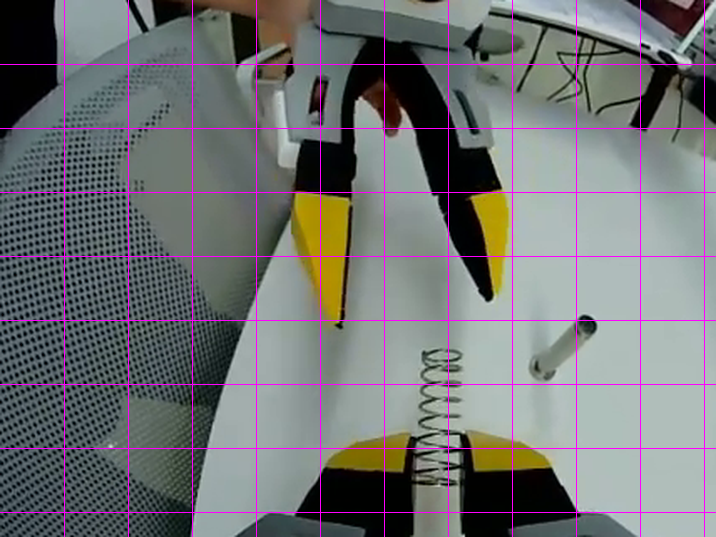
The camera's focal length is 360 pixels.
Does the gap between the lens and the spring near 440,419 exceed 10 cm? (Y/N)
Y
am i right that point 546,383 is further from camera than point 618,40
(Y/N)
N
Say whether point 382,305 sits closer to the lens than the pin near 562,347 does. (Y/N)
N
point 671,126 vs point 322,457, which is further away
point 671,126
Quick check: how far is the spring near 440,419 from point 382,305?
7.9 cm
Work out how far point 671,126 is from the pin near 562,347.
351.9 cm
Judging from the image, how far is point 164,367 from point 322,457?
10.5 cm
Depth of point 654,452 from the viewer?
14.0 cm
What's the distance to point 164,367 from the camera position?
18.3 cm
